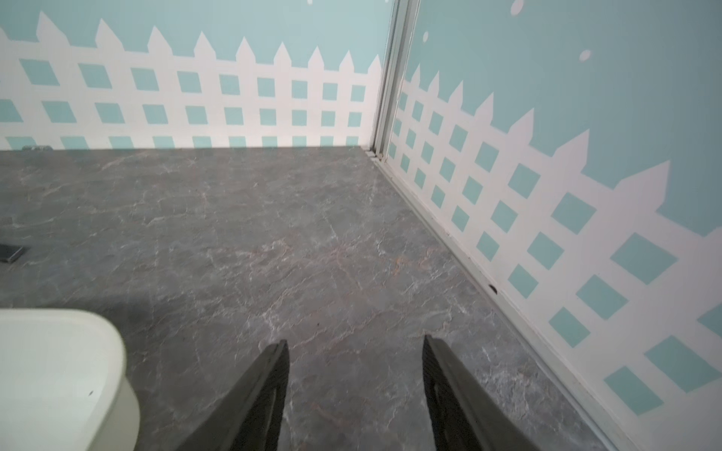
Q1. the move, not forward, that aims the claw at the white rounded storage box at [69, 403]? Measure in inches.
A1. 6.9 in left; 3.0 in down.

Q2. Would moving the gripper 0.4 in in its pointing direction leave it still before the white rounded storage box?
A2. Yes.

